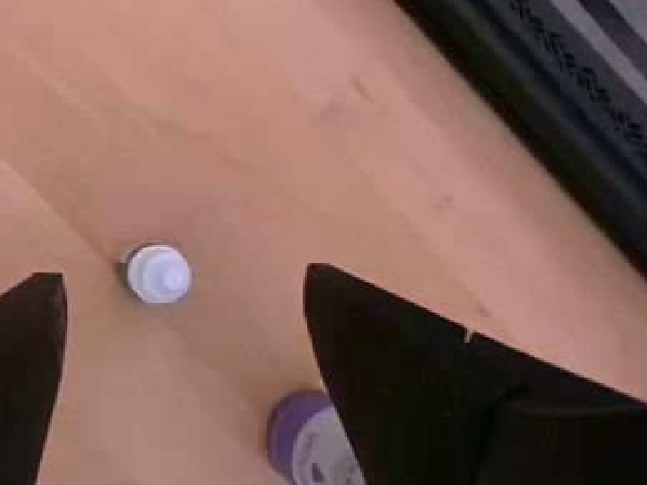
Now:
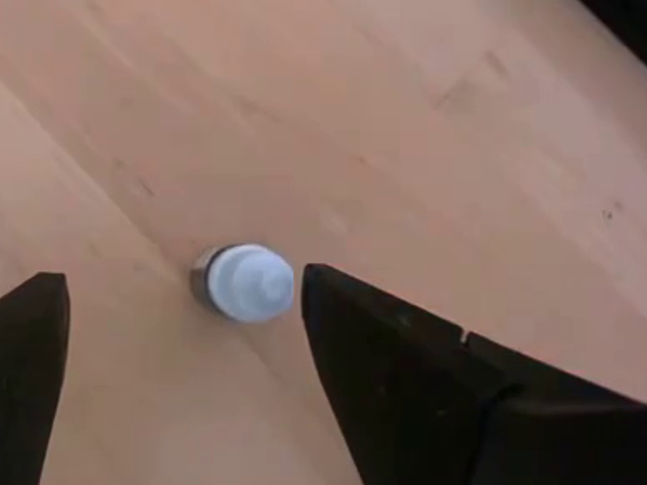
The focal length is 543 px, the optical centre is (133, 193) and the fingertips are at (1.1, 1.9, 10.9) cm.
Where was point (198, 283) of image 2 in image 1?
[122, 275]
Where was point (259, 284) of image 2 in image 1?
[168, 276]
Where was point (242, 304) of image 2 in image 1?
[152, 290]
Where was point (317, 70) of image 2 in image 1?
[219, 94]
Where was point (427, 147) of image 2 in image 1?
[305, 157]
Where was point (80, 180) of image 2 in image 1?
[24, 191]
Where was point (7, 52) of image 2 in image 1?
out of view
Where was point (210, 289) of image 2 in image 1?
[129, 279]
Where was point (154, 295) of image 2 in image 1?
[89, 286]
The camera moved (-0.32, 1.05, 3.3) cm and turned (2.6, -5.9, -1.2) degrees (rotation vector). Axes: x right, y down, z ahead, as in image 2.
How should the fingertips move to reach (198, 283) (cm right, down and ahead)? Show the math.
Same point in image 1: (122, 275)
Lens distortion: small
Corrected for the turn = (122, 275) rotated by (-2.6, 5.9, 1.2) degrees = (176, 301)
Shift in x = 176 - 198 = -22 px
Pixels from centre = 176 - 133 = 43 px
Depth = (focal length × move right - pixels from centre × move ahead) / shift = (543 × (-0.32) - 43 × 3.3) / (-22) = (-173.76 - 141.9) / (-22) = -315.66 / (-22) = 14.3 cm
Right of the camera = (x - centre x) × depth / focal length = (198 - 133) × 14.3 / 543 = 1.7 cm
Down from the camera = (y - centre y) × depth / focal length = (283 - 193) × 14.3 / 543 = 2.4 cm
Offset = (right, down, depth) - fingertips = (1.7, 2.4, 14.3) - (1.1, 1.9, 10.9) = (0.6, 0.5, 3.4) cm
Would closing now pinch that exact spot? no
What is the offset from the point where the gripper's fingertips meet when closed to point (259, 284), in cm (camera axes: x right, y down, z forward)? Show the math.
Same point in image 1: (168, 276)
Lens distortion: small
Corrected for the turn = (168, 276) rotated by (-2.6, 5.9, 1.2) degrees = (223, 304)
Shift in x = 223 - 259 = -36 px
Pixels from centre = 223 - 133 = 90 px
Depth = (focal length × move right - pixels from centre × move ahead) / shift = (543 × (-0.32) - 90 × 3.3) / (-36) = (-173.76 - 297) / (-36) = -470.76 / (-36) = 13.1 cm
Right of the camera = (x - centre x) × depth / focal length = (259 - 133) × 13.1 / 543 = 3.0 cm
Down from the camera = (y - centre y) × depth / focal length = (284 - 193) × 13.1 / 543 = 2.2 cm
Offset = (right, down, depth) - fingertips = (3.0, 2.2, 13.1) - (1.1, 1.9, 10.9) = (1.9, 0.3, 2.2) cm
Would closing now pinch that exact spot? no
